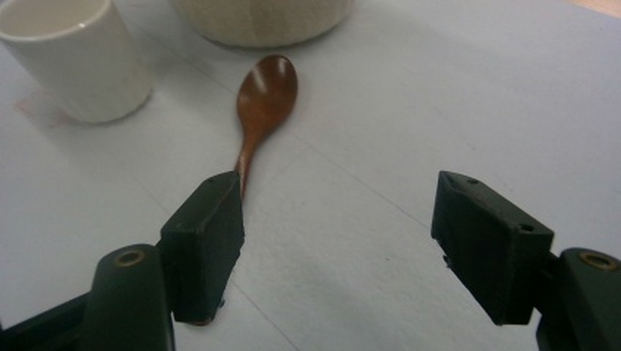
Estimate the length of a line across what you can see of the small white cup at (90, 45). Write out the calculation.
Real size ≈ 5.8 cm
Edge pixels: (32, 74), (125, 28)
Apparent size = √((125 − 32)² + (74 − 28)²) = 104 px
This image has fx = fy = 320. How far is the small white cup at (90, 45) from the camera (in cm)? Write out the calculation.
Distance = focal length × real size / apparent size = 320 × 5.8 / 104 = 17.8 cm
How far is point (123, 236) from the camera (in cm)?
17.7
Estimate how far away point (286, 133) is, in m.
0.217
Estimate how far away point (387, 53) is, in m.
0.264
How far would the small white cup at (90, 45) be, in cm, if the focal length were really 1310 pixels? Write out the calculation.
Distance = focal length × real size / apparent size = 1310 × 5.8 / 104 = 73.1 cm
